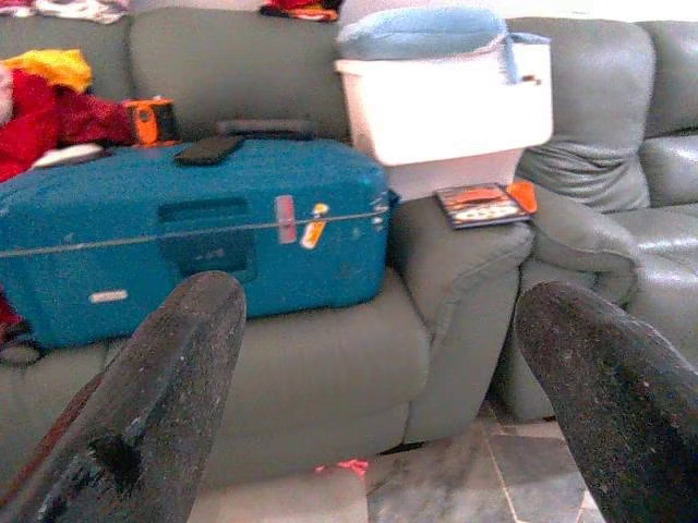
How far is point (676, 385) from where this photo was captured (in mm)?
62

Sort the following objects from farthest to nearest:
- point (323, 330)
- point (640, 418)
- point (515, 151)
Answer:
point (515, 151) → point (323, 330) → point (640, 418)

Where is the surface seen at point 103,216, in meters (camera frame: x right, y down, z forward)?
(-0.347, -0.065, 0.613)

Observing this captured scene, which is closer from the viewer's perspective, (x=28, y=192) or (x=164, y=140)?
(x=28, y=192)

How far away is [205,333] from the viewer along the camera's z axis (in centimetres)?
7.6

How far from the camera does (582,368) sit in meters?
0.078

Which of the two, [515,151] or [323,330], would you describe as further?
[515,151]

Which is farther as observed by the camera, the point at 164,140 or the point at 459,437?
the point at 459,437

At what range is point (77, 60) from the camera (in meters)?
0.964

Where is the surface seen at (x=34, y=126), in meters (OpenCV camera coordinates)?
(-0.587, -0.252, 0.813)

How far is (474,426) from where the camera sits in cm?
108.9

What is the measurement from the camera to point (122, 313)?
2.229 feet

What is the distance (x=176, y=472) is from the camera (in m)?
0.068

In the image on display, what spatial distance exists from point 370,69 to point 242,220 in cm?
37.6

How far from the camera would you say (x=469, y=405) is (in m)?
0.964

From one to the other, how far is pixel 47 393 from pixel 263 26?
903 mm

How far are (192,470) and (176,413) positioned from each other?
0.014 m

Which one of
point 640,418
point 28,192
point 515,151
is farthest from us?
point 515,151

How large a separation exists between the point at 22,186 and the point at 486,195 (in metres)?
0.789

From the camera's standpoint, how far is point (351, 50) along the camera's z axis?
84.6cm

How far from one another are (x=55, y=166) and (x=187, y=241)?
0.300 metres

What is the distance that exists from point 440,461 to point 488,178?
0.642 metres

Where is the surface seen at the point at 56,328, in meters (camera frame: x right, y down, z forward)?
(-0.447, 0.099, 0.665)
